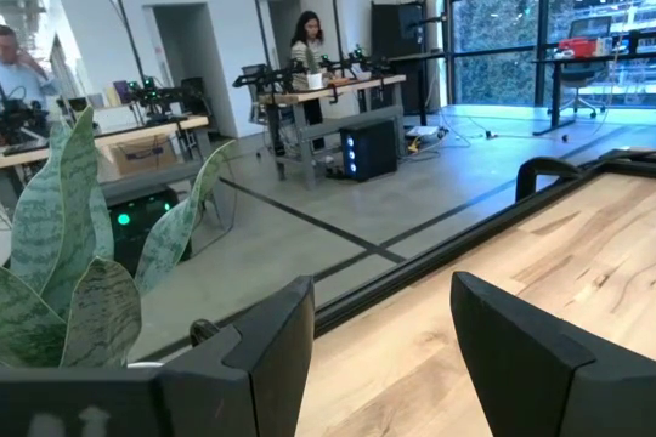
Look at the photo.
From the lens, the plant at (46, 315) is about 170 millimetres away.
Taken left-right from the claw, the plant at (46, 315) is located 140 millimetres to the left.
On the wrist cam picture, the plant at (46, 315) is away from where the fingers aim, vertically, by 40 millimetres down.
